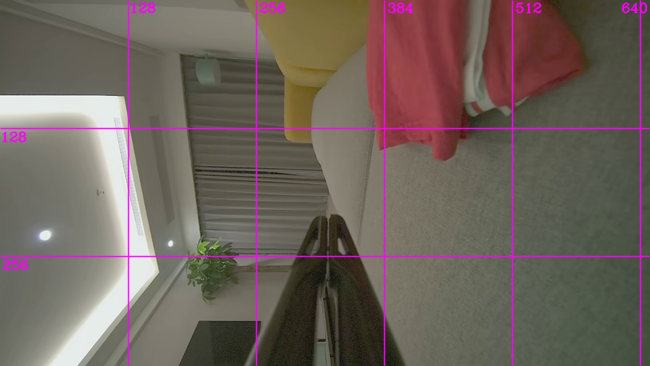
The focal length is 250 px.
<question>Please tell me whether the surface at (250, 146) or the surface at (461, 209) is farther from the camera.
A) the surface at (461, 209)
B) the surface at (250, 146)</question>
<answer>B</answer>
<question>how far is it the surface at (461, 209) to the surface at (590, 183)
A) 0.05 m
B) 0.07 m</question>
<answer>B</answer>
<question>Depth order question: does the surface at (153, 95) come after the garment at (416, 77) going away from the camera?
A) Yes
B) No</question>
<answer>A</answer>
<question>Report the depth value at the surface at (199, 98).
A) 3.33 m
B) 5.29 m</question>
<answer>A</answer>
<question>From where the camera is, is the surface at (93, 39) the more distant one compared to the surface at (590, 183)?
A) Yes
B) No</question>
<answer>A</answer>
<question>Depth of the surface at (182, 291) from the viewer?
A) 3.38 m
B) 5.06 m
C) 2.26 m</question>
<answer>A</answer>
